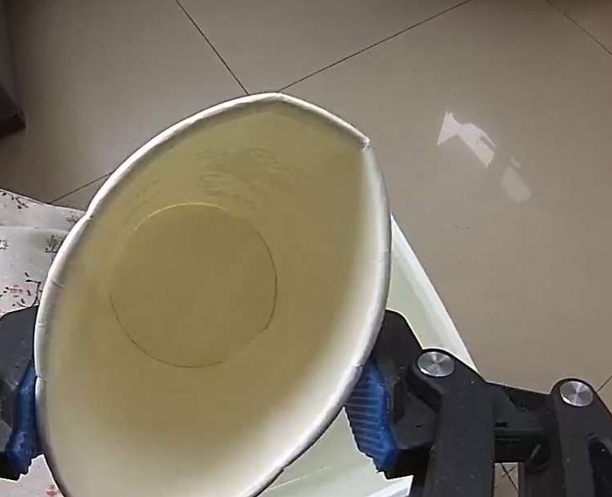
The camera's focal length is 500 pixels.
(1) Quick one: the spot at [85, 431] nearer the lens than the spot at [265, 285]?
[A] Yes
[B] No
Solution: [A] Yes
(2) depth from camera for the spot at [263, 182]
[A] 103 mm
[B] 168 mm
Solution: [A] 103 mm
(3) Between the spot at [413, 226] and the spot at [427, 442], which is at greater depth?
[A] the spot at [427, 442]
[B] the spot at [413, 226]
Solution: [B] the spot at [413, 226]
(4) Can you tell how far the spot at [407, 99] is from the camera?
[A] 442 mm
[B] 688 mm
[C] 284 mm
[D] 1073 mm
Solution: [B] 688 mm
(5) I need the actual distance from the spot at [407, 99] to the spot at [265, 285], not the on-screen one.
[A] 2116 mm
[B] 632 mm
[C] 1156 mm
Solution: [B] 632 mm
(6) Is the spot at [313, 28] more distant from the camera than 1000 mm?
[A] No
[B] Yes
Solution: [A] No
